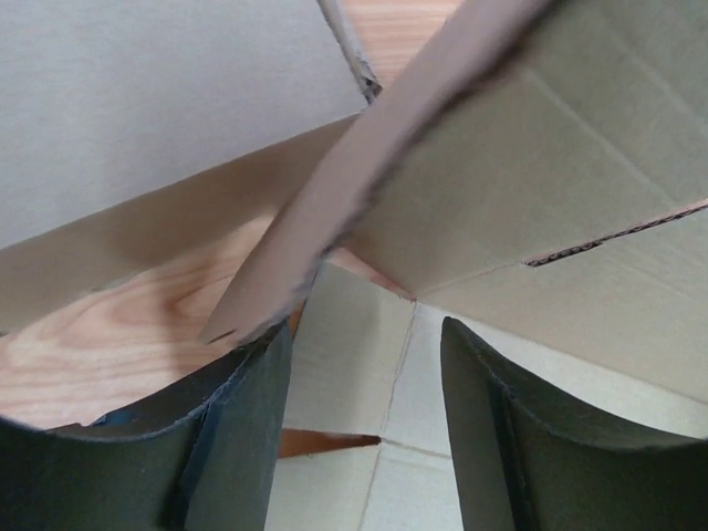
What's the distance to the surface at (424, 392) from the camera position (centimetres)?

20.7 centimetres

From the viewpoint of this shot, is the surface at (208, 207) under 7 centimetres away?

No

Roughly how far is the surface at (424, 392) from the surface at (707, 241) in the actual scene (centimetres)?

12.4 centimetres

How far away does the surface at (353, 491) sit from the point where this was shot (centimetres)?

19.3 centimetres

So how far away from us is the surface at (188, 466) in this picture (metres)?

0.064 metres

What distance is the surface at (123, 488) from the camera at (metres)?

0.051 metres

